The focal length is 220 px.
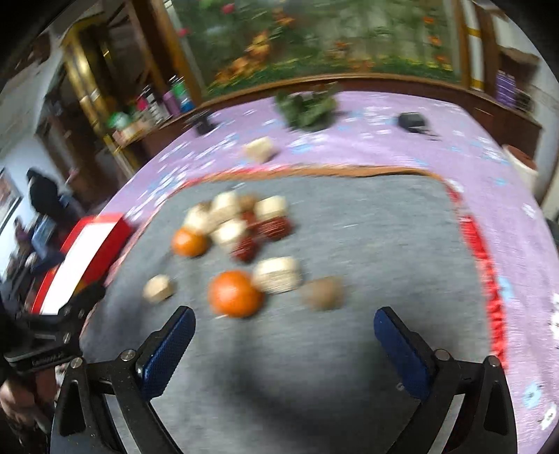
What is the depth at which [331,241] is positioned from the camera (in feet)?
0.595

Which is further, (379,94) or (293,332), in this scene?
(379,94)

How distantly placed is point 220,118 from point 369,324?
2.399ft

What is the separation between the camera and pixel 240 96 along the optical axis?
1144mm

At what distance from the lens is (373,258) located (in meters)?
0.160

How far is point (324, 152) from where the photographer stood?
0.281 metres

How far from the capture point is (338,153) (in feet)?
0.890

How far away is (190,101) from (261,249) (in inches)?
63.96

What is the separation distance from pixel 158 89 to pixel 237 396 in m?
2.164

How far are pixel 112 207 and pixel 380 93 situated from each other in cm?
77.2

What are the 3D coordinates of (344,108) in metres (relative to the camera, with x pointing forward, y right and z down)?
(0.406, 0.145, -0.323)

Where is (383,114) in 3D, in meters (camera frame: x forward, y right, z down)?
(0.351, 0.216, -0.284)

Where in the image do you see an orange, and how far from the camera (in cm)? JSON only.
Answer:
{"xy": [234, 294], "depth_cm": 14.2}

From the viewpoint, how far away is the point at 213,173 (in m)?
0.326

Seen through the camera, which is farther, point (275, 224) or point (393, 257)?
point (275, 224)

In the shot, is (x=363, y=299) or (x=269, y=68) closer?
(x=363, y=299)

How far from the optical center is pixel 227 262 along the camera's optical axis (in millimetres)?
194

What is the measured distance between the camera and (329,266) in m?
0.167
